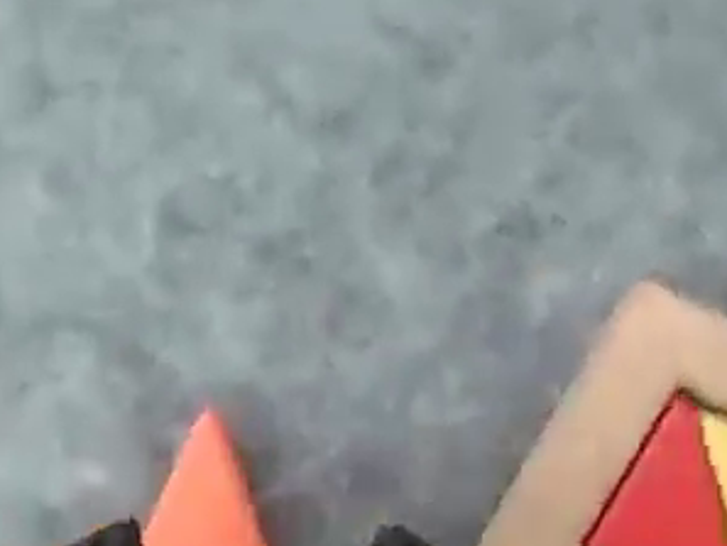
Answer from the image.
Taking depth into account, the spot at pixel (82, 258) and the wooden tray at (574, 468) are 7.2 cm apart.
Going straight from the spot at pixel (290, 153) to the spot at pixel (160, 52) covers 2.4 cm.
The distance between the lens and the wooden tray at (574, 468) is 14.0 cm.
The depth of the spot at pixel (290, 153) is 15.5 cm.
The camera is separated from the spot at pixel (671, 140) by 15.4 cm.
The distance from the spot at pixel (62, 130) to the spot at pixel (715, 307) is 9.1 cm.
